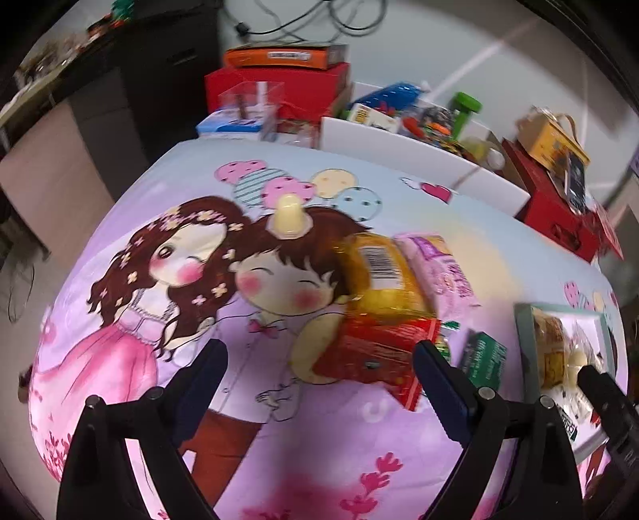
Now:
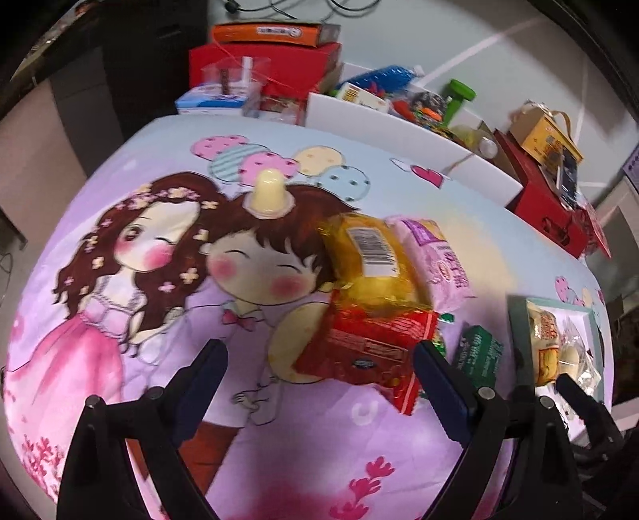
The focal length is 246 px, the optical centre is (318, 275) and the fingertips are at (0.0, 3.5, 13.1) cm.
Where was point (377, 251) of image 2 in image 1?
[384, 267]
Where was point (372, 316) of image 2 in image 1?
[381, 324]
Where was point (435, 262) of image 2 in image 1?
[439, 274]
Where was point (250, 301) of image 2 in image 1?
[274, 312]
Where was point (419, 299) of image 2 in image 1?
[425, 309]
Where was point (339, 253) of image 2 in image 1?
[351, 269]
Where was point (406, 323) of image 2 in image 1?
[411, 330]
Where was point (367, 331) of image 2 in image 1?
[376, 337]
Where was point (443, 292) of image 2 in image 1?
[447, 302]
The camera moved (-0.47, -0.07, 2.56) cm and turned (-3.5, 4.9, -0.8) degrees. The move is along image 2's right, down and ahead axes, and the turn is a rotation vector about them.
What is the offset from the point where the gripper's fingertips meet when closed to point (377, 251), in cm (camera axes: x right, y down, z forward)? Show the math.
In image 1: (384, 267)
Lens distortion: too large to triangulate
Depth by eye ≈ 15.6 cm
Right of the camera = (x - centre x) · depth / focal length = (377 - 318) · 15.6 / 246 = 3.7 cm
Down from the camera = (y - centre y) · depth / focal length = (251 - 275) · 15.6 / 246 = -1.5 cm
From the fingertips = (right, down, depth) - fingertips = (3.7, -1.5, 15.6) - (0.0, 3.5, 13.1) = (3.7, -5.0, 2.5) cm
Between the fingers? no
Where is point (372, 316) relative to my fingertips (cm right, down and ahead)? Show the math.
In image 1: (381, 324)
Lens distortion: small
Corrected for the turn = (381, 324) rotated by (3.5, -4.9, 0.8) degrees = (358, 309)
Disparity in x = 358 - 372 = -14 px
Pixels from centre = 358 - 318 = 40 px
Depth = (focal length · move right - pixels from centre · move ahead) / disparity = (246 · (-0.47) - 40 · 2.56) / (-14) = (-115.62 - 102.4) / (-14) = -218.02 / (-14) = 15.6 cm
Right of the camera = (x - centre x) · depth / focal length = (372 - 318) · 15.6 / 246 = 3.4 cm
Down from the camera = (y - centre y) · depth / focal length = (316 - 275) · 15.6 / 246 = 2.6 cm
From the fingertips = (right, down, depth) - fingertips = (3.4, 2.6, 15.6) - (0.0, 3.5, 13.1) = (3.4, -0.9, 2.5) cm
Between the fingers? no
